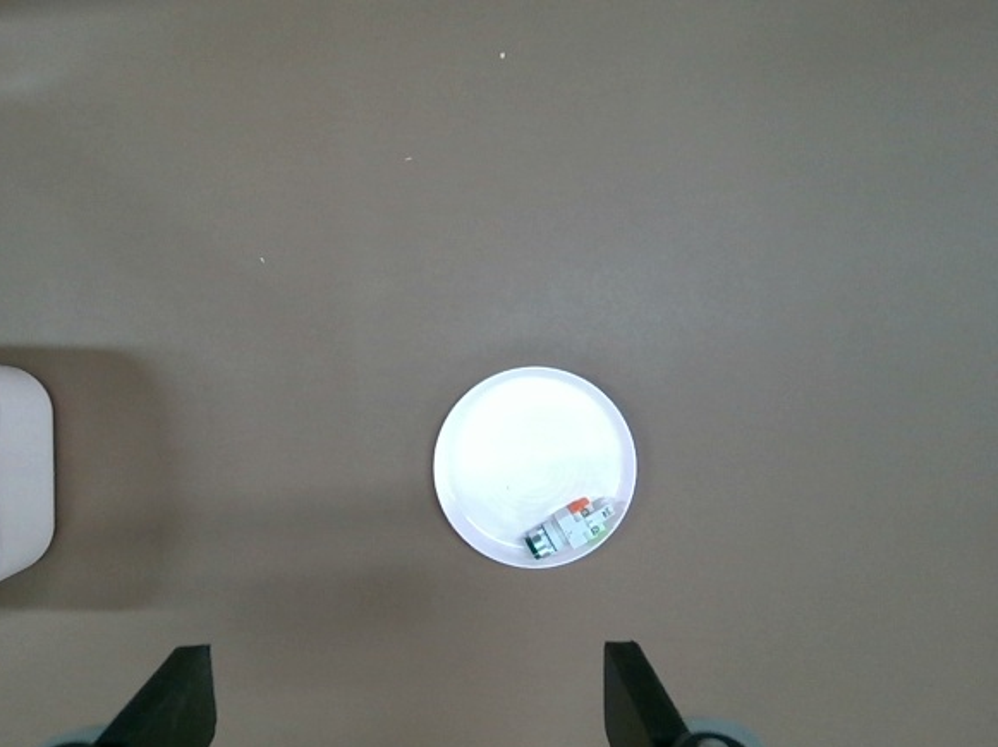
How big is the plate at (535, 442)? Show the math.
Real size ≈ 18.4 cm
Edges: (435, 467), (636, 467)
Size in the image = 636 - 435 = 201 px
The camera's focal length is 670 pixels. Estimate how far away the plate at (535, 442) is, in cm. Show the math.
Depth = focal length * real size / size in the image = 670 * 18.4 / 201 = 61.3 cm
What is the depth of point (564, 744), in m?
0.633
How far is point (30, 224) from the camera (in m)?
0.637
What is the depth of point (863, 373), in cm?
60.7
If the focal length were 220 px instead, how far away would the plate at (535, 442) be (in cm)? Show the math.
Depth = focal length * real size / size in the image = 220 * 18.4 / 201 = 20.1 cm
